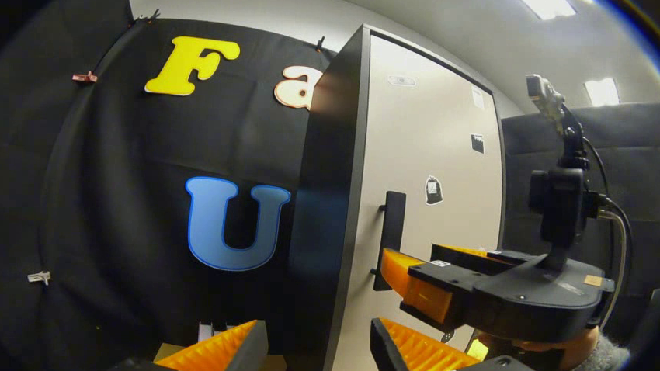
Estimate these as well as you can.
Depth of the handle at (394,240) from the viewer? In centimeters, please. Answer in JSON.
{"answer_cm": 31.1}
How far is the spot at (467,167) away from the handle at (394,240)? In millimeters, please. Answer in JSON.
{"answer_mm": 242}
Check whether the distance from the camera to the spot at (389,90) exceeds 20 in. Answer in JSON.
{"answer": false}
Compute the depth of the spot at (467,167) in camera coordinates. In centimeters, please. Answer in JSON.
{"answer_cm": 42.0}
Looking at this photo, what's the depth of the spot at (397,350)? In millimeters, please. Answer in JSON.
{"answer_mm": 96}
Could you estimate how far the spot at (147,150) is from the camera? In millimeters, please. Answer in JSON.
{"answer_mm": 603}
